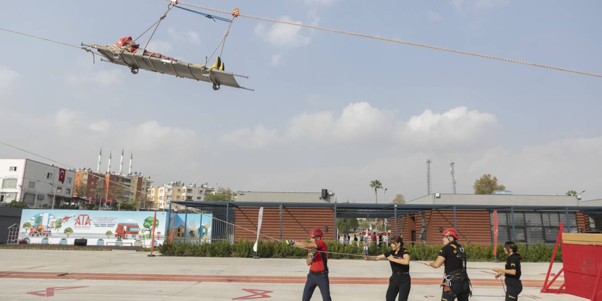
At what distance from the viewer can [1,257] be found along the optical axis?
2127 cm

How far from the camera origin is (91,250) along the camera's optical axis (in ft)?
97.7

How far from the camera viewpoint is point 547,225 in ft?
97.1

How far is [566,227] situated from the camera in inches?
1154

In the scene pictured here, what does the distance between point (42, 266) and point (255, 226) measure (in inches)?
620

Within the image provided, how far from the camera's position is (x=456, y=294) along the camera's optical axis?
6512mm

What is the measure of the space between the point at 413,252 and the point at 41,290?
21.0m

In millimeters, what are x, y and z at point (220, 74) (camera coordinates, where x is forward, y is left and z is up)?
(12539, 2709, 2582)

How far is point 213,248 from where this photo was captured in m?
25.1

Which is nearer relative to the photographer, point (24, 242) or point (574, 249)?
point (574, 249)

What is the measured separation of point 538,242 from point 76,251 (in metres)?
34.4

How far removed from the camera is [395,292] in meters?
7.08

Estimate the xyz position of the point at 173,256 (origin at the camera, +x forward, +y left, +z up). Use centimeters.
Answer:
(2455, 841, -698)

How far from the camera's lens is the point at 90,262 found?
1944cm

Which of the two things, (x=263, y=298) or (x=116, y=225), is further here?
(x=116, y=225)

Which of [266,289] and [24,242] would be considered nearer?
[266,289]

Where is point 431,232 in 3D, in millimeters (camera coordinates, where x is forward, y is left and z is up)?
(30141, -10599, -6627)

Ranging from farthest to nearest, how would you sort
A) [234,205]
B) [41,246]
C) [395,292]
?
1. [41,246]
2. [234,205]
3. [395,292]

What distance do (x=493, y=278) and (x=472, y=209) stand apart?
50.2ft

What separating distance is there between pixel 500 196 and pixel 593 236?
22.5m

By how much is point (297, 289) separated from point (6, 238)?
153 ft

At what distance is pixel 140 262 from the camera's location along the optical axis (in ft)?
65.3

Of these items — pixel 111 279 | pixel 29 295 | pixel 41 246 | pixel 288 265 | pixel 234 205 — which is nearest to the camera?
pixel 29 295
